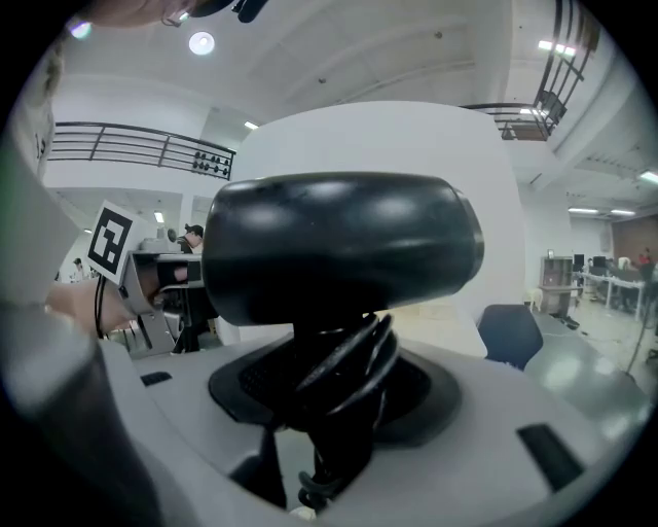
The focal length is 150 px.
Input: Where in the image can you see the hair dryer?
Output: [339, 248]
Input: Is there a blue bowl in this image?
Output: no
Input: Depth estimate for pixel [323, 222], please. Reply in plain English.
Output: 6.4 cm.
